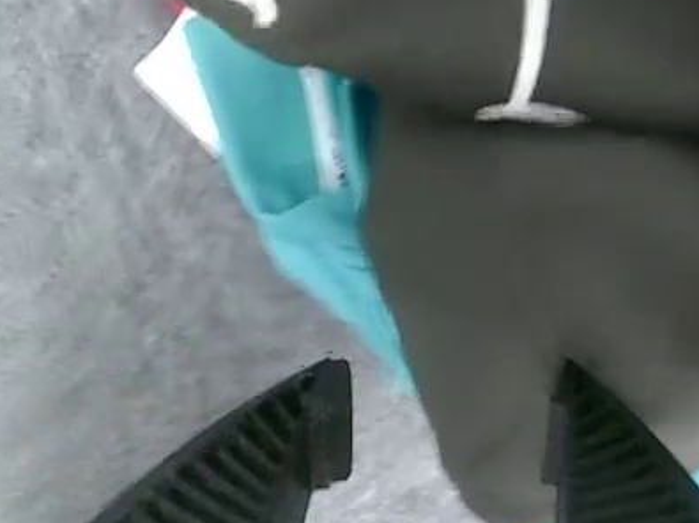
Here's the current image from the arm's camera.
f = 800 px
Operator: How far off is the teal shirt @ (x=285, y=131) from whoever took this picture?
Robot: 16.2 centimetres
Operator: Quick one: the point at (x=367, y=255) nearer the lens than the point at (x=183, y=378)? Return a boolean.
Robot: True
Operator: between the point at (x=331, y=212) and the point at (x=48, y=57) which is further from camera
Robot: The point at (x=48, y=57)
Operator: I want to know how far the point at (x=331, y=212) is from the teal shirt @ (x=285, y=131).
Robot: 1.9 centimetres
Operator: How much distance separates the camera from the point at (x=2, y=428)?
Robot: 22.2 centimetres
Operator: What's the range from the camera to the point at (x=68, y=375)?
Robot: 21.9 centimetres
